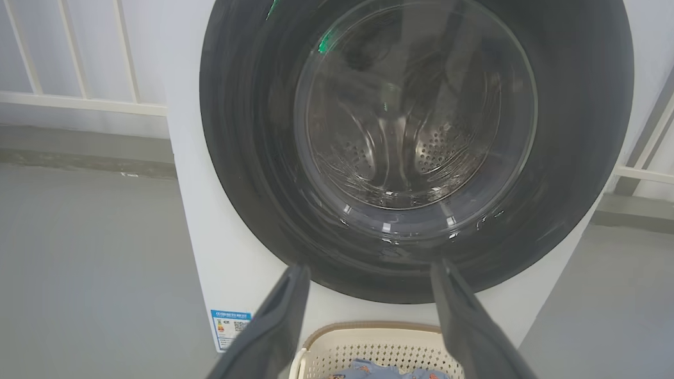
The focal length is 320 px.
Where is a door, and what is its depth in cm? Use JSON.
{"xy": [258, 118], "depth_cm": 35.1}
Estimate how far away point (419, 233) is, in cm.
46.5
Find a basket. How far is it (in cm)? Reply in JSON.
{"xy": [380, 332], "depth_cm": 53.8}
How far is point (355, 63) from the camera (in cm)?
37.0
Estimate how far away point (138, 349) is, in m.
0.557
